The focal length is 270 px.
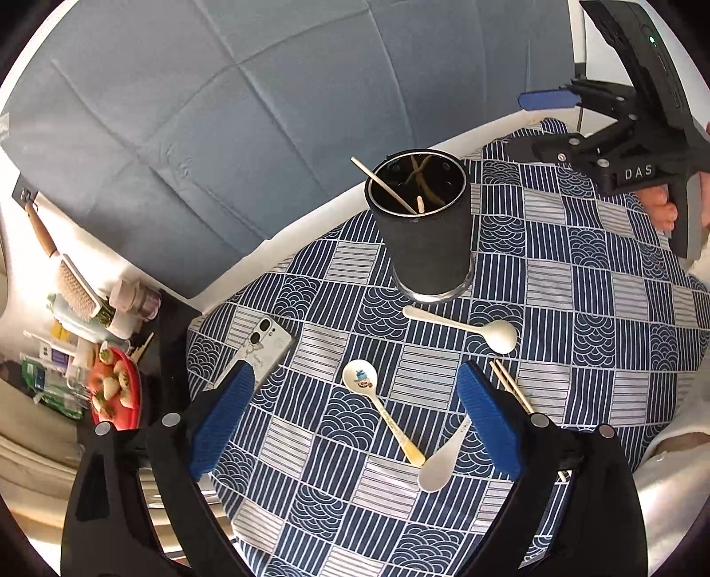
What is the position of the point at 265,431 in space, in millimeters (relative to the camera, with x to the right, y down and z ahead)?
(-128, 207, 343)

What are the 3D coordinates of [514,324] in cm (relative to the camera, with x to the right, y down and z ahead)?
(20.3, 4.5, 30.2)

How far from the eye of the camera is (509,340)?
287mm

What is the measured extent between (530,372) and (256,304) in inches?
16.94

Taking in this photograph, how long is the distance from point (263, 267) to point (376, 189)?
0.338m

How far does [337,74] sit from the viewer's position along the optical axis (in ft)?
1.033

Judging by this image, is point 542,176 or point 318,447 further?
point 542,176

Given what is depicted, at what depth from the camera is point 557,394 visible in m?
0.242

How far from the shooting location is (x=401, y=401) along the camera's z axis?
0.309 meters

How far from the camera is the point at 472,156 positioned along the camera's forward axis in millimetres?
456

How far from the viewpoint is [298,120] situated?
0.355 meters

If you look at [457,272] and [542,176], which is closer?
[457,272]

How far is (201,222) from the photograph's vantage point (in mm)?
420

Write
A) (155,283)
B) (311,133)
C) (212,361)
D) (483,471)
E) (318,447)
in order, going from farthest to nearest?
(155,283), (212,361), (311,133), (318,447), (483,471)

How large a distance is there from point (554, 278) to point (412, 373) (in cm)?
23.9

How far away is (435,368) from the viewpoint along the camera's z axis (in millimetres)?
314

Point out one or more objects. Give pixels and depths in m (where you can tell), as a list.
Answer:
- black cylindrical holder [423, 231]: 0.238 m
- tabletop [621, 311]
- plain white spoon [470, 329]: 0.314 m
- phone [260, 351]: 0.397 m

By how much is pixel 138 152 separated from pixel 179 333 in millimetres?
362
